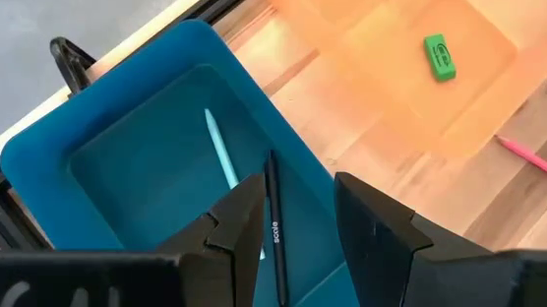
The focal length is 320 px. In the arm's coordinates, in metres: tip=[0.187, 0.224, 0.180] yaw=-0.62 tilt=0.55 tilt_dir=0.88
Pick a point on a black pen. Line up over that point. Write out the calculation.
Black pen: pixel (270, 164)
Spot straight below the gripper: (278, 195)
Gap right in the picture ≈ -0.008 m
Gap up in the picture ≈ 0.029 m
Picture right, in the arm's axes = (cos(yaw), sin(yaw)) = (cos(-0.62), sin(-0.62)) = (0.814, -0.581)
Picture up, in the arm's axes = (-sin(yaw), cos(yaw)) = (0.581, 0.814)
Move = gap right × picture right + gap up × picture up = -0.008 × (0.814, -0.581) + 0.029 × (0.581, 0.814) = (0.010, 0.028) m
Target = tip + move = (0.187, 0.224) + (0.010, 0.028) = (0.197, 0.252) m
Distance to move = √(0.010² + 0.028²) = 0.030 m
Lined up before moving (within 0.02 m)? 0.030 ≥ 0.02, so no
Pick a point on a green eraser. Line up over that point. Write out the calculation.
Green eraser: pixel (438, 54)
Spot straight below the gripper: (278, 195)
Gap right in the picture ≈ 0.166 m
Gap up in the picture ≈ 0.142 m
Picture right, in the arm's axes = (cos(yaw), sin(yaw)) = (cos(-0.62), sin(-0.62)) = (0.814, -0.581)
Picture up, in the arm's axes = (-sin(yaw), cos(yaw)) = (0.581, 0.814)
Move = gap right × picture right + gap up × picture up = 0.166 × (0.814, -0.581) + 0.142 × (0.581, 0.814) = (0.218, 0.019) m
Target = tip + move = (0.187, 0.224) + (0.218, 0.019) = (0.405, 0.243) m
Distance to move = √(0.218² + 0.019²) = 0.219 m
Lined up before moving (within 0.02 m)? 0.219 ≥ 0.02, so no
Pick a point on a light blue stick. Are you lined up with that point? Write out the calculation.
Light blue stick: pixel (212, 129)
Spot straight below the gripper: (278, 195)
Gap right in the picture ≈ -0.062 m
Gap up in the picture ≈ 0.061 m
Picture right, in the arm's axes = (cos(yaw), sin(yaw)) = (cos(-0.62), sin(-0.62)) = (0.814, -0.581)
Picture up, in the arm's axes = (-sin(yaw), cos(yaw)) = (0.581, 0.814)
Move = gap right × picture right + gap up × picture up = -0.062 × (0.814, -0.581) + 0.061 × (0.581, 0.814) = (-0.015, 0.086) m
Target = tip + move = (0.187, 0.224) + (-0.015, 0.086) = (0.172, 0.310) m
Distance to move = √((-0.015)² + 0.086²) = 0.087 m
Lined up (within 0.02 m)? 0.087 ≥ 0.02, so no
